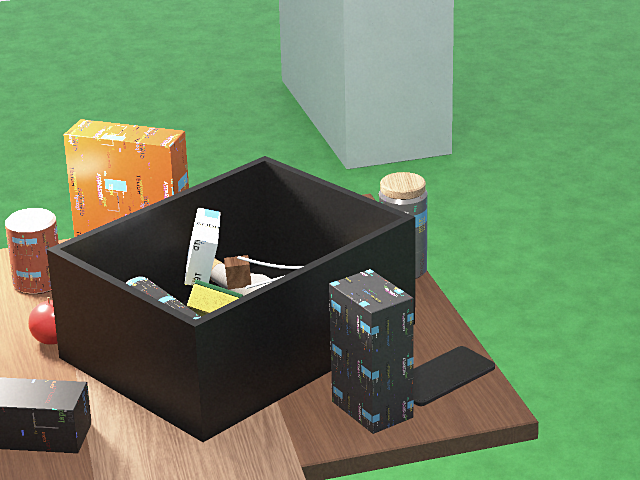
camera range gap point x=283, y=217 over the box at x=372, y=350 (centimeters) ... 41
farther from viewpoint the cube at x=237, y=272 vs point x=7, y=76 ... point x=7, y=76
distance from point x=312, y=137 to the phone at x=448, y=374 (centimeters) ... 308
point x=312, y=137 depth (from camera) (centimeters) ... 522
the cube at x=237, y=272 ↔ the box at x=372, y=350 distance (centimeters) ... 31
